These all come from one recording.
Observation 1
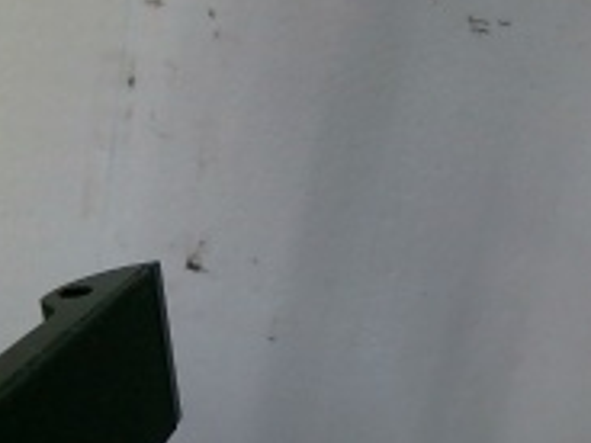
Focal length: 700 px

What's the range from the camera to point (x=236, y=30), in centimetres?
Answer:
28.5
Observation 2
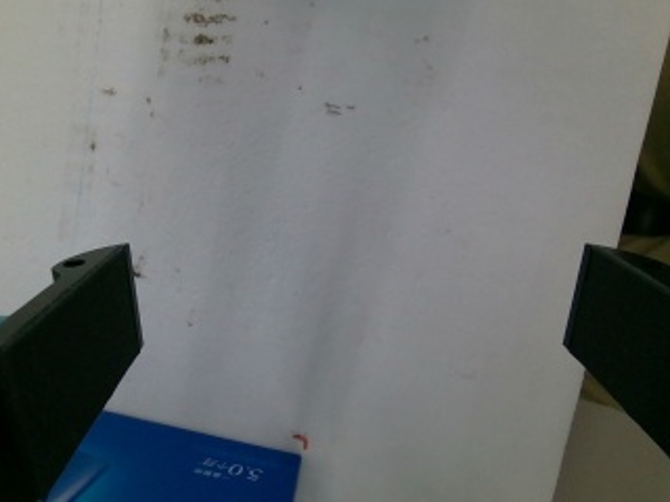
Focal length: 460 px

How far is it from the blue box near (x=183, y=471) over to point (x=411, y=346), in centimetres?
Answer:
13.7
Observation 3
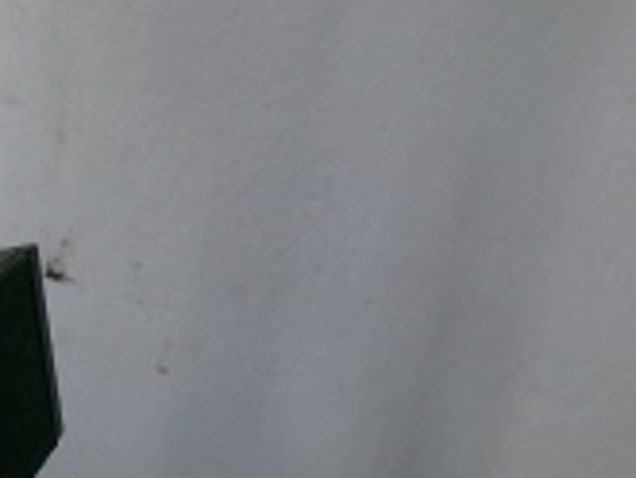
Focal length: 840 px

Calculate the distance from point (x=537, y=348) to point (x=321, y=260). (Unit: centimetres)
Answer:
6.6
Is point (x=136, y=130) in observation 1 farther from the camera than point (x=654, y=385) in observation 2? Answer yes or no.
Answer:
yes
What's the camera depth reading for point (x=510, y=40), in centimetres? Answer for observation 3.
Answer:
22.9
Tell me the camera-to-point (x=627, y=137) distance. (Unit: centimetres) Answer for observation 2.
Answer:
24.4
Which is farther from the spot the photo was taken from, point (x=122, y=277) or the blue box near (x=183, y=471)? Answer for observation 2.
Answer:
blue box near (x=183, y=471)
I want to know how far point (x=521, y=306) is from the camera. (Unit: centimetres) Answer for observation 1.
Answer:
25.6
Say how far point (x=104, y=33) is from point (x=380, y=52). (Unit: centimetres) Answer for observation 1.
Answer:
11.0
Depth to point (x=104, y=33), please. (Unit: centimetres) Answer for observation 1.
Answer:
30.0
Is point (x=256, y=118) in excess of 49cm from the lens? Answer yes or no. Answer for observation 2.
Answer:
no
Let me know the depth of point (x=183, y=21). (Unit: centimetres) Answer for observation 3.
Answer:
24.4
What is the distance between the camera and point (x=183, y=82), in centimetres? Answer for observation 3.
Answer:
24.5
